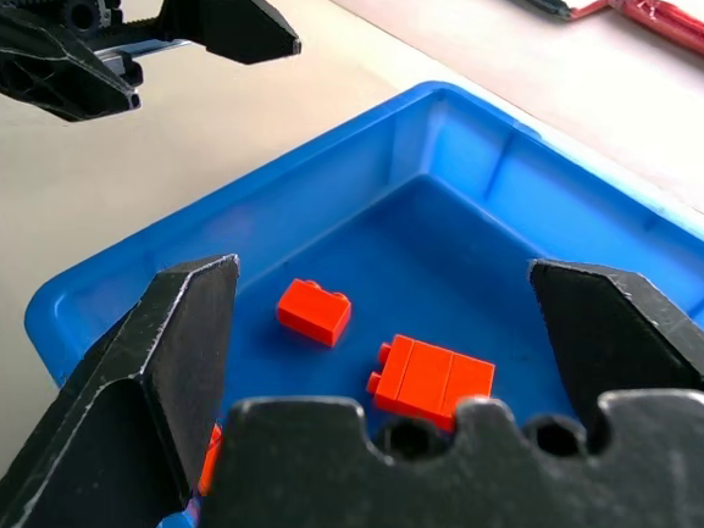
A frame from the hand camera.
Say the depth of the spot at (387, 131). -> About 10.3 inches.
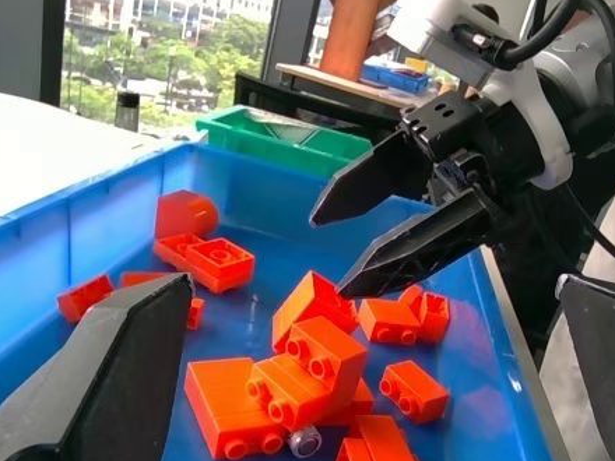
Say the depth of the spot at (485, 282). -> About 11.9 inches.
